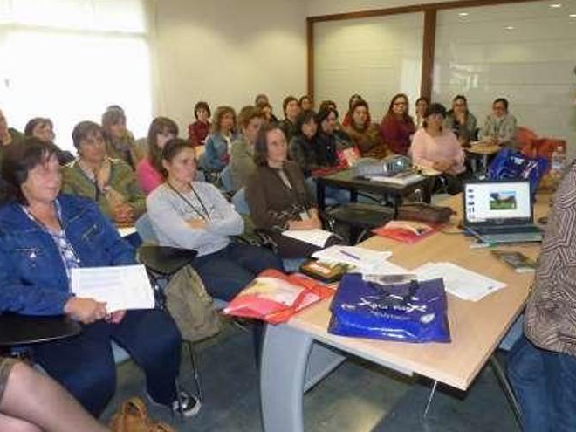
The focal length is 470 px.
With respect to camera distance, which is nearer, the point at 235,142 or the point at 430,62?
the point at 235,142

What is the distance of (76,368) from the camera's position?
170 centimetres

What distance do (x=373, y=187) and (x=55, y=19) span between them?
14.9 feet

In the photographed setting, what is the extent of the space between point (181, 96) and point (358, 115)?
2.75 m

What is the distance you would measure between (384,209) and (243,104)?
199 inches

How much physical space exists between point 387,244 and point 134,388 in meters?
1.42

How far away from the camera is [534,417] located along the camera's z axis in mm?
1584

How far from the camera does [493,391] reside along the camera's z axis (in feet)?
7.34

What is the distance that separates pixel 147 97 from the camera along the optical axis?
669 centimetres

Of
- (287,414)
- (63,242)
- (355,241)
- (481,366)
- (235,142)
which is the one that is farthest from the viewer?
(235,142)

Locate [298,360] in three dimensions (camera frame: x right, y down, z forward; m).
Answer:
(0.04, 0.46, 1.50)

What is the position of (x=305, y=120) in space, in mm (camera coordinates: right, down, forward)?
(172, -942, 4657)

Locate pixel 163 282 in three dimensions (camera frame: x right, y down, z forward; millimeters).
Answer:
(-587, 314, 2260)

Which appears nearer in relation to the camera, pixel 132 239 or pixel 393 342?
pixel 393 342

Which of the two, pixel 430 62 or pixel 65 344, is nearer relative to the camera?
pixel 65 344

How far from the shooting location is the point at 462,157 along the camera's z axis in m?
4.79

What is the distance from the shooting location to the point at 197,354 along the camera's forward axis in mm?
2627

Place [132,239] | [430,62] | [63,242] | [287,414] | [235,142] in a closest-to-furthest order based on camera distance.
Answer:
[287,414] → [63,242] → [132,239] → [235,142] → [430,62]

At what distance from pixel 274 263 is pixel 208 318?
2.05 ft

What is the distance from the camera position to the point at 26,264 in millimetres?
1894

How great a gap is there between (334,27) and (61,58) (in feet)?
15.1

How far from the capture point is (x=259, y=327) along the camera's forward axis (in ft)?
7.54

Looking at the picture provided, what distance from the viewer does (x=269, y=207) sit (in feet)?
9.78
